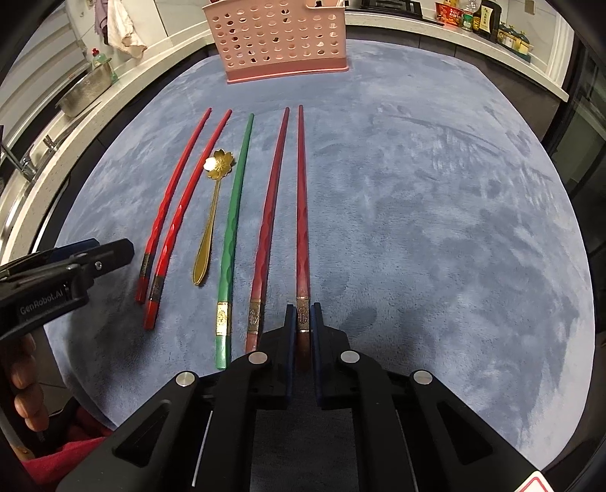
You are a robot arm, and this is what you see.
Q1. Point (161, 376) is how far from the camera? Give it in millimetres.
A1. 120mm

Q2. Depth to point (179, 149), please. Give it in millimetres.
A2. 216mm

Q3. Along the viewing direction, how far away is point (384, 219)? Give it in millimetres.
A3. 147mm

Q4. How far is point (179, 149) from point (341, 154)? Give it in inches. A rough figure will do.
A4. 7in

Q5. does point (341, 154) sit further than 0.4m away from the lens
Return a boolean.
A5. False

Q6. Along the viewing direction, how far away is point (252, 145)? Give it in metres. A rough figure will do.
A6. 0.20m

